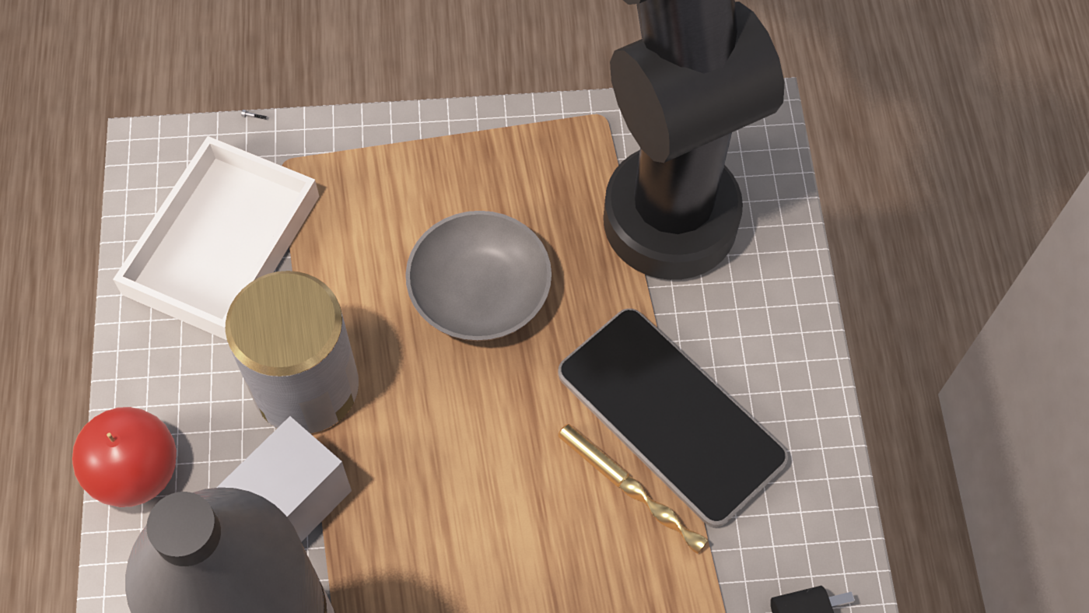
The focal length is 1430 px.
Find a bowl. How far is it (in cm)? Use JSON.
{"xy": [478, 275], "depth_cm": 103.7}
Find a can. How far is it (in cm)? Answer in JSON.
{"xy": [293, 350], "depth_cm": 89.3}
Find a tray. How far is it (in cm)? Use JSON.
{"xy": [216, 235], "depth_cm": 105.0}
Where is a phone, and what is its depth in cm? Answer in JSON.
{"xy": [673, 417], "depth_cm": 98.6}
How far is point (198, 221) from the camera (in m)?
1.055
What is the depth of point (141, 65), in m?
2.009
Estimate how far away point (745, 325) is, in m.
1.030
